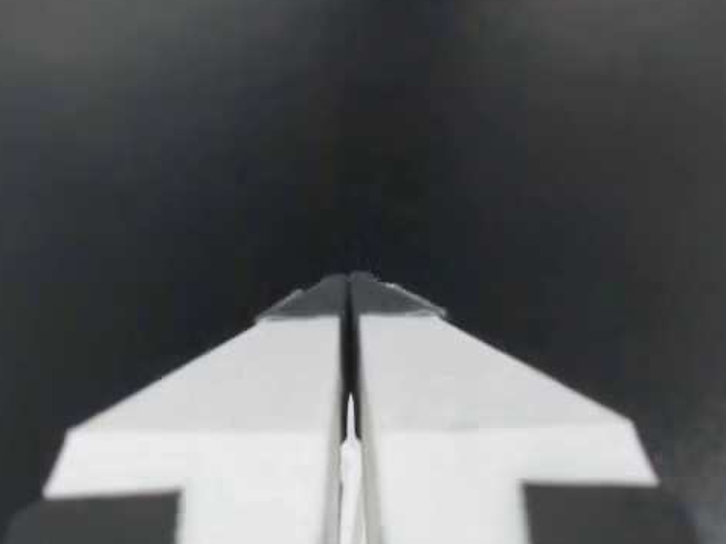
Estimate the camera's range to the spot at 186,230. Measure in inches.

around 14.1 in

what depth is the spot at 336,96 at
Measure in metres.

around 0.386 m

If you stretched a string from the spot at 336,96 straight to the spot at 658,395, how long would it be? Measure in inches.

around 6.6 in

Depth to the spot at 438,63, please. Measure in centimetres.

around 39.6 cm

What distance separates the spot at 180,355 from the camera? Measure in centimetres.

around 33.7 cm

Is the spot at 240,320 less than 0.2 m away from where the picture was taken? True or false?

false

